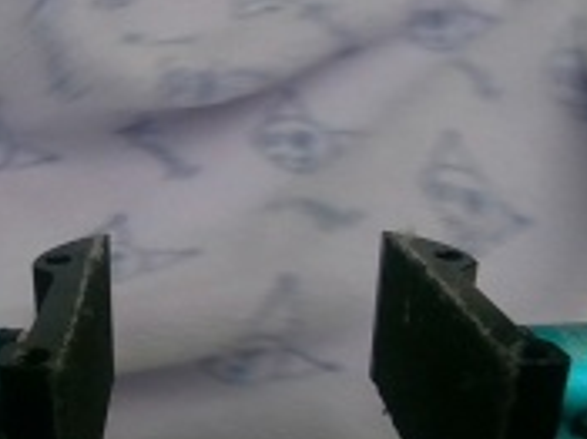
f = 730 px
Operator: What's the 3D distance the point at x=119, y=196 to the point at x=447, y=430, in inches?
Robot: Straight line: 4.4 inches.
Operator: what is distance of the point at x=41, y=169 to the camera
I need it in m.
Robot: Looks like 0.178 metres.
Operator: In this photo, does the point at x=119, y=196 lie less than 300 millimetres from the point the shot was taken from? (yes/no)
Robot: yes
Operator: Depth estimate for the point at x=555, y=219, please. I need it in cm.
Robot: Approximately 17.8 centimetres.
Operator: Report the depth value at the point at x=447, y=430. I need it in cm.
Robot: 8.5 centimetres or so.
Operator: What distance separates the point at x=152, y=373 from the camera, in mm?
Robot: It's about 145 millimetres away.
